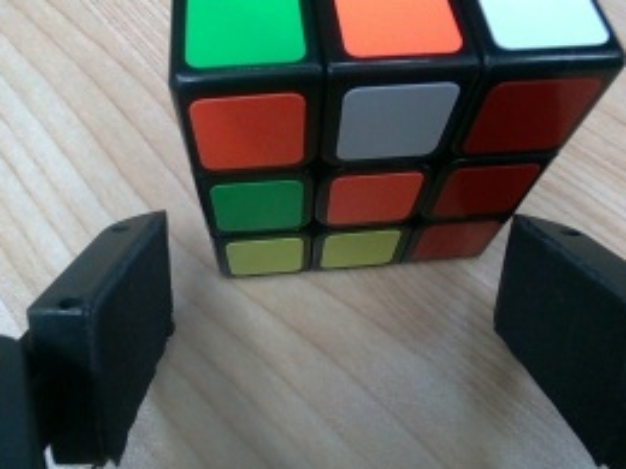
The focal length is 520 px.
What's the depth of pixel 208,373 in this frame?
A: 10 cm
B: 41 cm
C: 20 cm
A
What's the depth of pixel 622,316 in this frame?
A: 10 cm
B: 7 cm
B
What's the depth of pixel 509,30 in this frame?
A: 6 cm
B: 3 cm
A
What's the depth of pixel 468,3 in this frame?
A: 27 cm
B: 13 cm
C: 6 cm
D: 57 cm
C
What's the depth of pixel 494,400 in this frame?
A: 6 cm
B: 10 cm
B
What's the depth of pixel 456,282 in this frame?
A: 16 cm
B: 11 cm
B
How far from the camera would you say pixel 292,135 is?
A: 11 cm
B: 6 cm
B
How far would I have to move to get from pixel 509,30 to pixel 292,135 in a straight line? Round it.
3 cm
